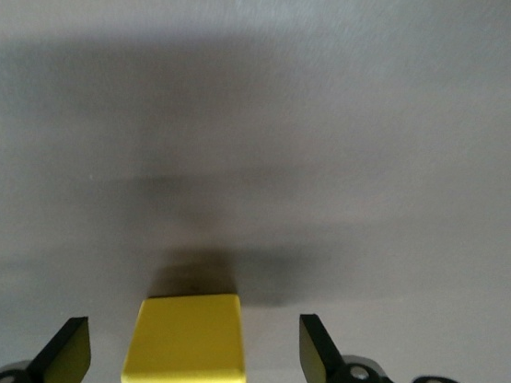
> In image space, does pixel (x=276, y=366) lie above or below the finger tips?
Pixel (x=276, y=366) appears below the finger tips in the camera image.
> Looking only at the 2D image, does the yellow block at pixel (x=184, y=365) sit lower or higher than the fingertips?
The yellow block at pixel (x=184, y=365) is lower in the 2D image.
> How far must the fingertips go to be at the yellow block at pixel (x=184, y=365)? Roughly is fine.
About 1 in straight-line.
